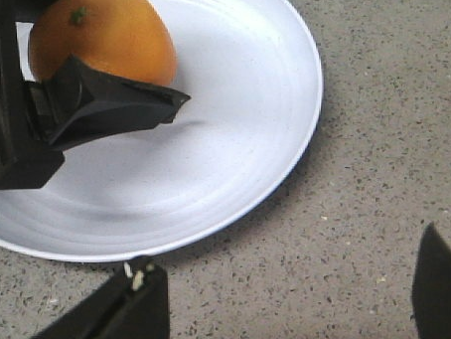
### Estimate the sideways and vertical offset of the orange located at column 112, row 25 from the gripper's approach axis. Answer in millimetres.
87mm left; 44mm up.

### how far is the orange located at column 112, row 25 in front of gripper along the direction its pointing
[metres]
Around 0.153m.

